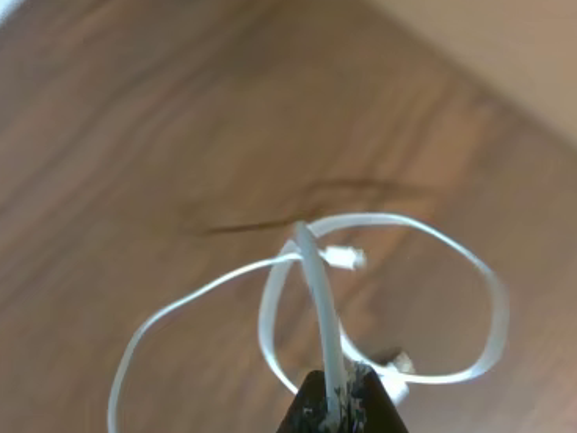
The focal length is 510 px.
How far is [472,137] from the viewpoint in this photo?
1.143ft

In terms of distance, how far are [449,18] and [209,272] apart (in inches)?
9.07

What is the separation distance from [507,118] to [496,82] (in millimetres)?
26

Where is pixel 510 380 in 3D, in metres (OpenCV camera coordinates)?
(0.145, 0.107, 0.316)

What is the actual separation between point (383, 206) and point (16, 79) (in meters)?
0.28

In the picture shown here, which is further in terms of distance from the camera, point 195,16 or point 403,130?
point 195,16

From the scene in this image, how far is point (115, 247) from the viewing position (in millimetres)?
359

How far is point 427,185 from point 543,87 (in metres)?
0.10

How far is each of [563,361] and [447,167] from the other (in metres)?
0.15

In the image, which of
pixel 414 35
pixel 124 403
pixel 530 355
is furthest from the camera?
pixel 414 35

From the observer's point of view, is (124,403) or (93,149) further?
(93,149)

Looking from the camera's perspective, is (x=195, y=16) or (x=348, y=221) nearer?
(x=348, y=221)

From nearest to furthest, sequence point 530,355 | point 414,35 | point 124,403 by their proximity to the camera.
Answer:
point 530,355 → point 124,403 → point 414,35

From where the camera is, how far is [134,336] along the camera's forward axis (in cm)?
34.6

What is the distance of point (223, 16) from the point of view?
384 millimetres

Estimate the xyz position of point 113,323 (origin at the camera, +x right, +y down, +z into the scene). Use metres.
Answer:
(-0.117, 0.073, 0.349)

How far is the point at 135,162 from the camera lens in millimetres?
369

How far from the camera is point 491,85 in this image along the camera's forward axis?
35.3 cm

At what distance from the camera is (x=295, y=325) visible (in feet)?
1.11

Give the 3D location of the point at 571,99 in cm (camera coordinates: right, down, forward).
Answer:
(17.6, -7.3, 30.6)

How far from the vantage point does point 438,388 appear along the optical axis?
0.32 m

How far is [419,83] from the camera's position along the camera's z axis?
359 millimetres

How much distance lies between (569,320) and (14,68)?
42.9cm
